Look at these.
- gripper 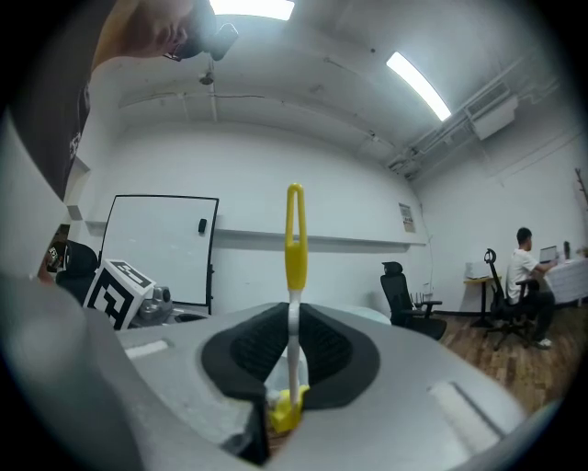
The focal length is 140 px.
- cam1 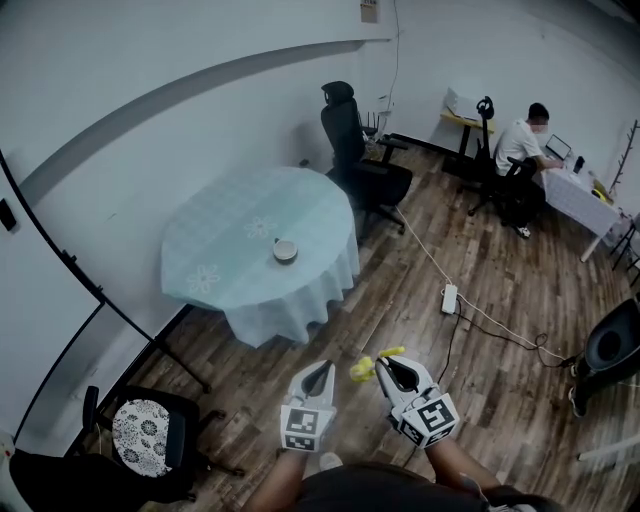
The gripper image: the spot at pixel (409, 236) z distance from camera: 7.0 feet
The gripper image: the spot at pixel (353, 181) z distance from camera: 6.5 feet
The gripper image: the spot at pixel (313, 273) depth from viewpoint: 5.2 feet
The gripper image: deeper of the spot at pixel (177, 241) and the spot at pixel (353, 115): the spot at pixel (353, 115)
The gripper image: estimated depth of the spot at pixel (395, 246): 7.1 feet
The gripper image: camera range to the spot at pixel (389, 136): 6.3 feet
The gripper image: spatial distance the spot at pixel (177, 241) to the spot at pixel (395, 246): 10.0 feet
